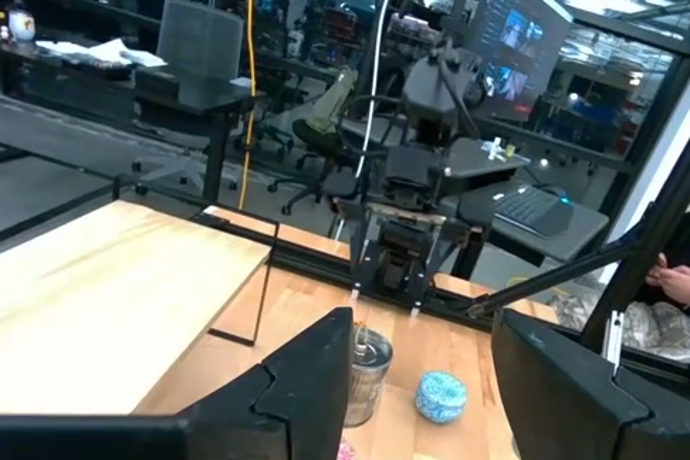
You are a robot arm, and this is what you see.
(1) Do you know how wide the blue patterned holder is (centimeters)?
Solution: About 5.8 cm.
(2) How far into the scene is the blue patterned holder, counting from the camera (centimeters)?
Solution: Somewhere near 57.2 cm.
